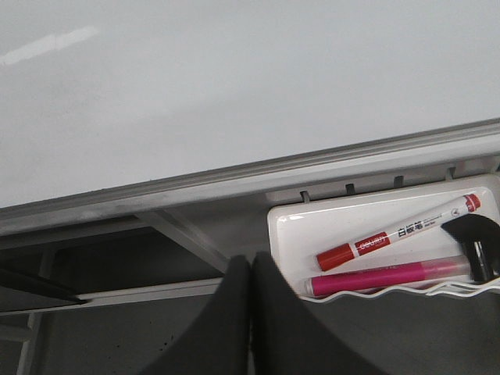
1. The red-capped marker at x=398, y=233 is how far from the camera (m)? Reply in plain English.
From the viewpoint of this photo, the red-capped marker at x=398, y=233 is 0.333 meters away.
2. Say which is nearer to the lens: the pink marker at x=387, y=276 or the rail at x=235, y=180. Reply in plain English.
Between the rail at x=235, y=180 and the pink marker at x=387, y=276, the nearer to the camera turns out to be the rail.
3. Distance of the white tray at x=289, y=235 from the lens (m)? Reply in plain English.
Looking through the camera, the white tray at x=289, y=235 is about 0.358 meters away.
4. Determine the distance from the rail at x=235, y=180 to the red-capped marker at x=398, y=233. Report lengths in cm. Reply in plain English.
The estimated distance from the red-capped marker at x=398, y=233 to the rail at x=235, y=180 is 17.8 centimeters.
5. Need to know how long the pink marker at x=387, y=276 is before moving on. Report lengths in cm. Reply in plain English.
The real-world length of the pink marker at x=387, y=276 comes to approximately 12.9 centimeters.
